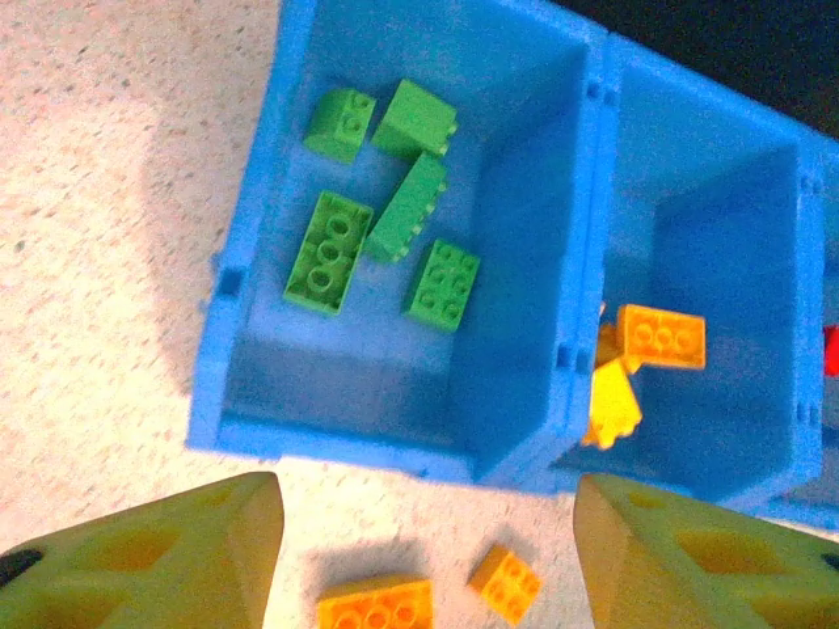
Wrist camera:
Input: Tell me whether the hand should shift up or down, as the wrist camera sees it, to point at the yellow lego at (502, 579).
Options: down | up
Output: down
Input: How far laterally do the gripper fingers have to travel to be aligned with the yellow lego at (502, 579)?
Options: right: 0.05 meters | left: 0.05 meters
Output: right: 0.05 meters
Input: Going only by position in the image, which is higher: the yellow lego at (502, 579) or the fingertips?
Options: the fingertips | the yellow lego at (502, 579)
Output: the fingertips
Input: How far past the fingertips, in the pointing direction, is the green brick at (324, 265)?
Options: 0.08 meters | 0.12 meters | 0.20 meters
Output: 0.20 meters
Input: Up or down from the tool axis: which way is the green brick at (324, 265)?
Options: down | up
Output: down
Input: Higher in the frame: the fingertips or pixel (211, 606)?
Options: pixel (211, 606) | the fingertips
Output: the fingertips
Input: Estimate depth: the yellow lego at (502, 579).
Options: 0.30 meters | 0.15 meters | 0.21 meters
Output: 0.30 meters
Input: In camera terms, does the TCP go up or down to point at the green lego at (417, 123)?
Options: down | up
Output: up
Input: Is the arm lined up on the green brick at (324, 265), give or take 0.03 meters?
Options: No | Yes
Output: No
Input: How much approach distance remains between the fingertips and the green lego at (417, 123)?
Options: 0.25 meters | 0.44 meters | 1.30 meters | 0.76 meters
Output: 0.25 meters
